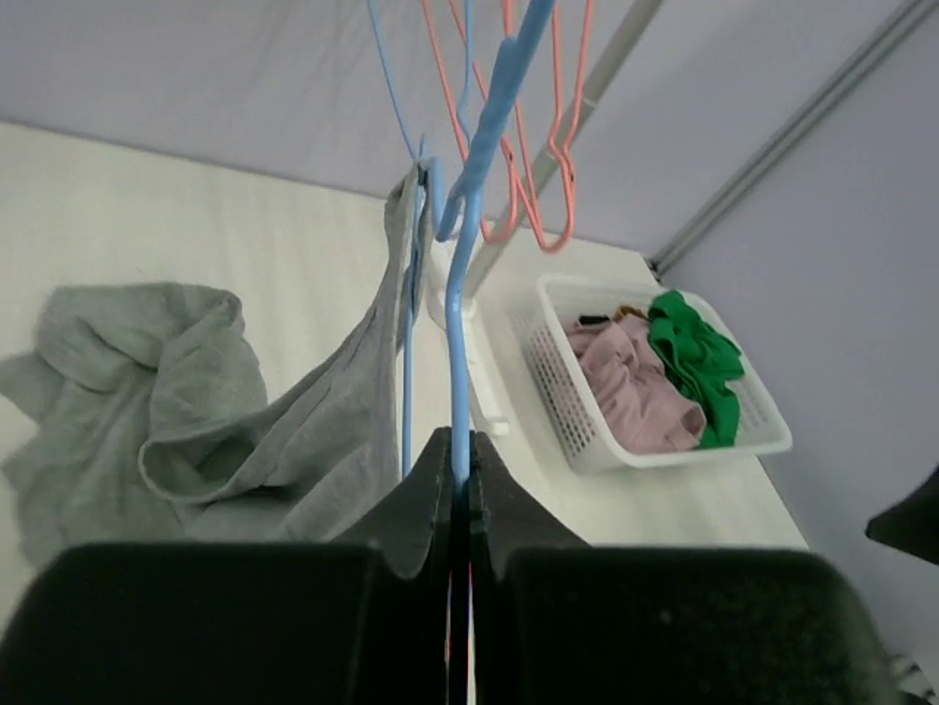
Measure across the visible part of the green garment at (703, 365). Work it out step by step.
Physical span: about 20.2 cm
Edges: (668, 291), (736, 434)
Span in pixels = sqrt((736 - 668)^2 + (434 - 291)^2) = 158 px
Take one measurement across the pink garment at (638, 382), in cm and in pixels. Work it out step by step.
Physical span: about 16.7 cm
Edges: (610, 322), (671, 451)
Span in pixels = sqrt((671 - 610)^2 + (451 - 322)^2) = 143 px
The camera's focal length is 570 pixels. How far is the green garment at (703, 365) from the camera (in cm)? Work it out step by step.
Depth = focal length * physical span / span in pixels = 570 * 20.2 / 158 = 72.9 cm
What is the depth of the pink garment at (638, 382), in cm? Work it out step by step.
Depth = focal length * physical span / span in pixels = 570 * 16.7 / 143 = 66.6 cm
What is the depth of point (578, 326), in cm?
77.5
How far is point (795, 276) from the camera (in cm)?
91.4
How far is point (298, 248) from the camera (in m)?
0.657
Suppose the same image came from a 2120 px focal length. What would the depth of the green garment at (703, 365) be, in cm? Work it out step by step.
Depth = focal length * physical span / span in pixels = 2120 * 20.2 / 158 = 271.0 cm
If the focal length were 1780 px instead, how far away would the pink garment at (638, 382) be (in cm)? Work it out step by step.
Depth = focal length * physical span / span in pixels = 1780 * 16.7 / 143 = 207.9 cm
